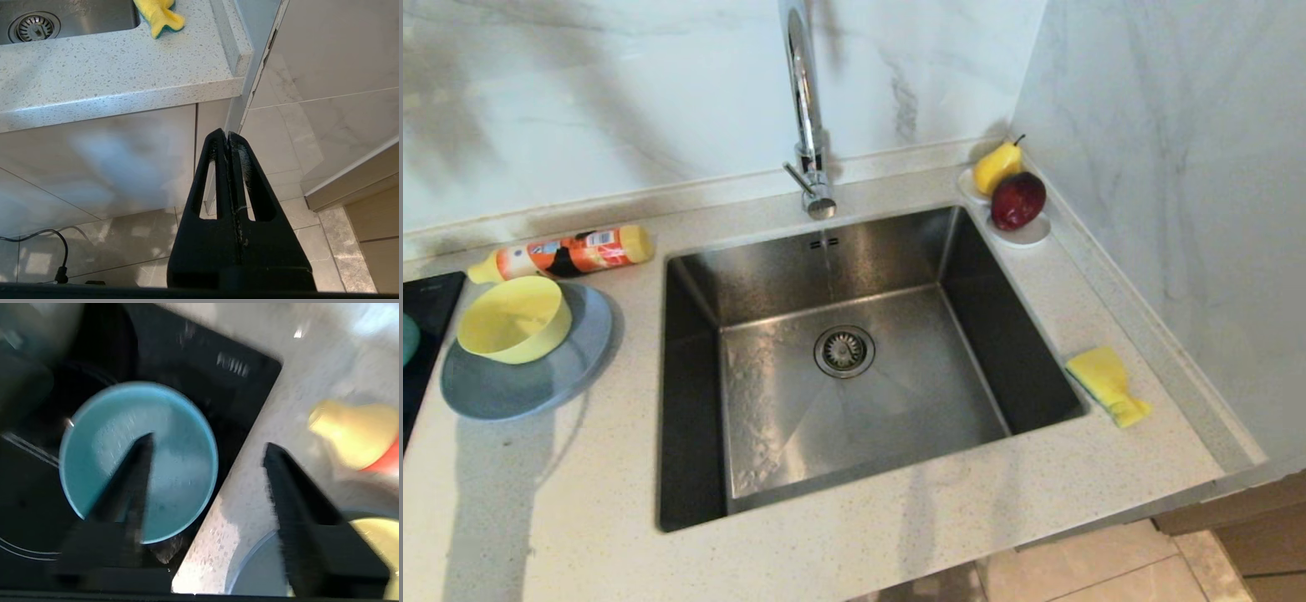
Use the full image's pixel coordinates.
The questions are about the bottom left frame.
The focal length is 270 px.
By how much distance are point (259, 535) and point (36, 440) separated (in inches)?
8.79

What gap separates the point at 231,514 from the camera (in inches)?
9.58

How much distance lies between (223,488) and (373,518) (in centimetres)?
11.7

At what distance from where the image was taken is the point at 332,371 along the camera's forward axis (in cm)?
25.0

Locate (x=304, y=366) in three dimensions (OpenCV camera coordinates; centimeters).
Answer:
(9.4, -7.7, 25.0)

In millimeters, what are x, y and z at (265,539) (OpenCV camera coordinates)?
(54, 70, 224)

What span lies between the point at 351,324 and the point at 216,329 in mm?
121

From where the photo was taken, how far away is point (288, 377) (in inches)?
9.85

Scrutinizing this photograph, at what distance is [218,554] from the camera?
0.242 meters

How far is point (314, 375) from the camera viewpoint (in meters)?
0.250

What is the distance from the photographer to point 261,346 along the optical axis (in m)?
0.252

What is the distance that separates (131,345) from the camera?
0.827ft

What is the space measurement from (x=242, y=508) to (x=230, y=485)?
0.023 meters

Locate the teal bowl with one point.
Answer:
(166, 448)

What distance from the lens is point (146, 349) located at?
0.825ft
